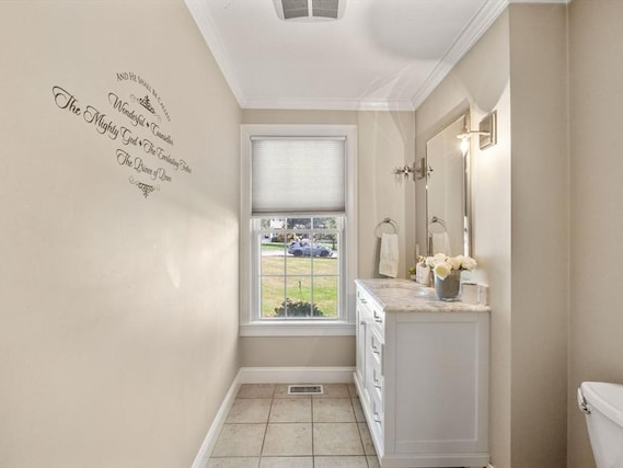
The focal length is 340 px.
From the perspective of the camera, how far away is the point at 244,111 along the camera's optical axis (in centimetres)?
307

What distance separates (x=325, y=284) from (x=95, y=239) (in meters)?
2.40

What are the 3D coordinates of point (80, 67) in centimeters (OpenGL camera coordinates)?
(-61, 44, -90)

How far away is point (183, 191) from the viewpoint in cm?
167

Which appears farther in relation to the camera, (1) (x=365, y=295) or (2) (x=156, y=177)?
(1) (x=365, y=295)

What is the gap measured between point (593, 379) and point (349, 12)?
7.13 feet

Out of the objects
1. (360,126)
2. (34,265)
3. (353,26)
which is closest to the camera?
(34,265)

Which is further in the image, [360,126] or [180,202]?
[360,126]

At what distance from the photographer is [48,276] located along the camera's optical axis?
31.0 inches

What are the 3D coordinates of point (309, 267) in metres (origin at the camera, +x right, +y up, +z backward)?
(-0.02, -0.32, -3.19)

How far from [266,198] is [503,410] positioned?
231cm

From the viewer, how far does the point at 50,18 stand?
802mm

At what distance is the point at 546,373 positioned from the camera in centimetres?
166

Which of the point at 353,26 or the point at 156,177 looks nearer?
the point at 156,177

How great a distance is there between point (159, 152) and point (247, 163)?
1700 millimetres

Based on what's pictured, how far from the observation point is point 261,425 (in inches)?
94.8

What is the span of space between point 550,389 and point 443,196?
1.33 meters

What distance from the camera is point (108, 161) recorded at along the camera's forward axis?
1.03 meters

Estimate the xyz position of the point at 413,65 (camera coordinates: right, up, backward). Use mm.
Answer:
(741, 1227, -2465)

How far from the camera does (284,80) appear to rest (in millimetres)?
2670

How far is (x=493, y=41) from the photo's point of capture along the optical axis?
1827mm

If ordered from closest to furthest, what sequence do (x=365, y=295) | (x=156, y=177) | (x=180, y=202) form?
(x=156, y=177)
(x=180, y=202)
(x=365, y=295)

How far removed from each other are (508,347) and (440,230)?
101cm
